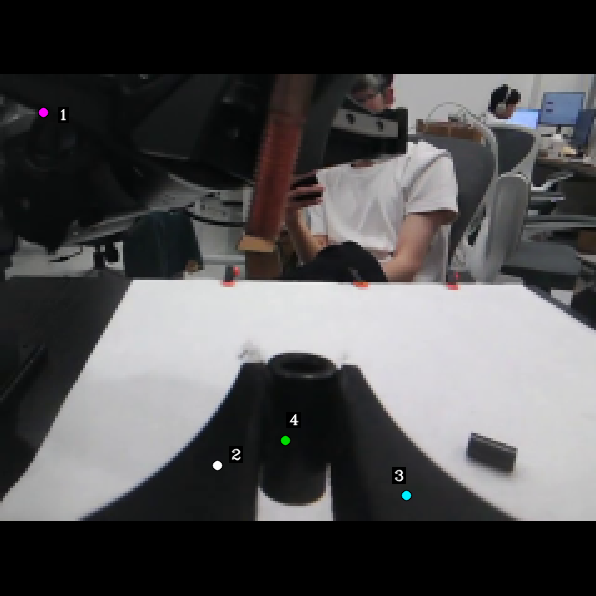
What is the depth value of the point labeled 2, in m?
0.074
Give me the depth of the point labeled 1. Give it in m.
0.146
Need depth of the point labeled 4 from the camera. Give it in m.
0.099
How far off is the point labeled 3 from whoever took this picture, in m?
0.066
